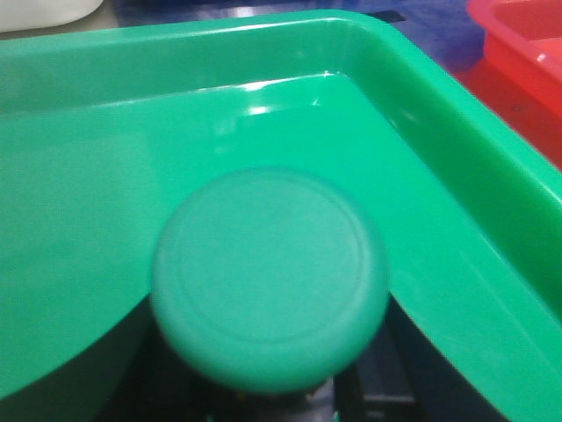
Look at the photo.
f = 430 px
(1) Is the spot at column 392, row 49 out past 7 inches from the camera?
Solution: Yes
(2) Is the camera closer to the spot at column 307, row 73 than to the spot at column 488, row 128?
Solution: No
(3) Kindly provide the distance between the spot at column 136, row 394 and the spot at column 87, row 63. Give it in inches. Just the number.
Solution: 7.2
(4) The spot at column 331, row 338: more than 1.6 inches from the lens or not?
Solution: Yes
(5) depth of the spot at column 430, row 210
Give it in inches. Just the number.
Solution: 7.4
